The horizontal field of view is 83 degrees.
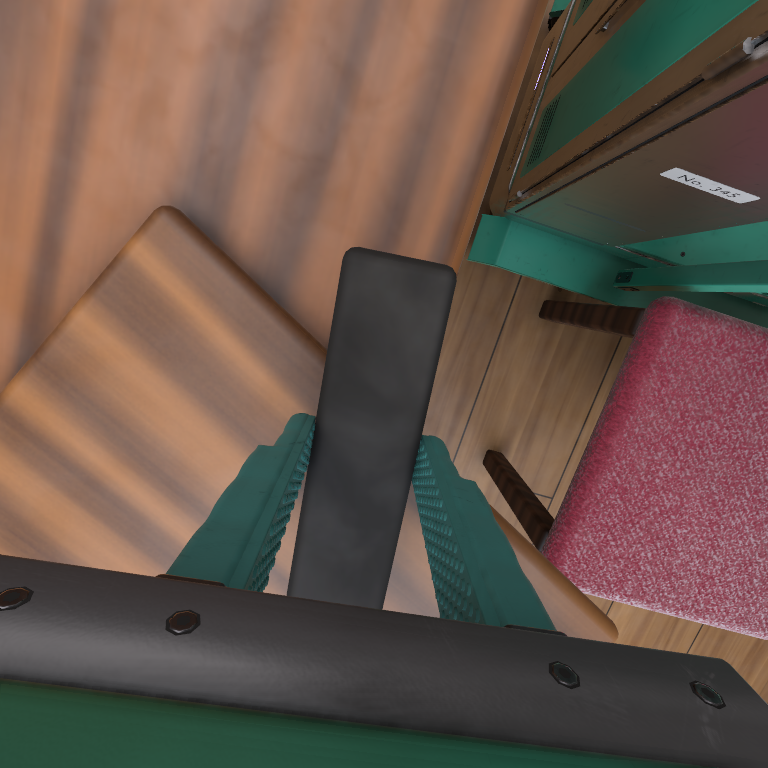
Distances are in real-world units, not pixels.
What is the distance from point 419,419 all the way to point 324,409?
43 millimetres

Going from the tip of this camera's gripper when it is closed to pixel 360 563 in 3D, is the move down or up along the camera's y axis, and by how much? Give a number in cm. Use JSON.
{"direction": "down", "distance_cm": 5.7}

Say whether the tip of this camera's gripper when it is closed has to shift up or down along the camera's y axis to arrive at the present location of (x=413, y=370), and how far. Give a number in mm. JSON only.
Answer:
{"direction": "up", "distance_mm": 37}

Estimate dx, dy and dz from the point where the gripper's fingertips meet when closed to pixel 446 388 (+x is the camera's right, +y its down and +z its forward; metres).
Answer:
(0.159, -0.020, 0.826)

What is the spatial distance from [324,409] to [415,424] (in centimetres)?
4.1

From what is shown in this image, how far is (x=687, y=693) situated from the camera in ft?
0.224

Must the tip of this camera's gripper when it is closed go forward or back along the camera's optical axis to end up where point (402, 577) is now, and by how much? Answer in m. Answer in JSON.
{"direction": "forward", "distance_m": 0.058}

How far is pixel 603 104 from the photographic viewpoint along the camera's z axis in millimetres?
424

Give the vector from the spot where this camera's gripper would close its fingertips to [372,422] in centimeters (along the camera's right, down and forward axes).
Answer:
(0.4, -1.3, -1.2)

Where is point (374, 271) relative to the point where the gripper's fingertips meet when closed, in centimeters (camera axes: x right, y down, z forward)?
(0.5, -7.7, -2.7)

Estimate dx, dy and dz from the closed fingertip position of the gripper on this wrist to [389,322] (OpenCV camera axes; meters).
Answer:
(0.012, -0.057, -0.022)

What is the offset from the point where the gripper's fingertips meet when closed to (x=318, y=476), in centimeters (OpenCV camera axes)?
(-2.1, 1.2, -0.7)

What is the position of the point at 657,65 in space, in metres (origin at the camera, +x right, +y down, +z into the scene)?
(0.217, -0.252, 0.341)

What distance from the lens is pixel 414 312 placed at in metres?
0.183

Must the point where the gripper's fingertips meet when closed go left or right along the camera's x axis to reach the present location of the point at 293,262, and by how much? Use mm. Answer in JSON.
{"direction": "left", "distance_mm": 41}

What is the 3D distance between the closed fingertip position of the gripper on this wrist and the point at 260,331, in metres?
0.084

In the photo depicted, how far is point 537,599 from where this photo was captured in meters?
0.101

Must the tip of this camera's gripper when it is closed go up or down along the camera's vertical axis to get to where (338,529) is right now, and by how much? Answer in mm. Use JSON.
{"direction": "down", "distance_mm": 39}

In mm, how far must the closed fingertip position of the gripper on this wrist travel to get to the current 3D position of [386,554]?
53

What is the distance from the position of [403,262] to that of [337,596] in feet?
0.535
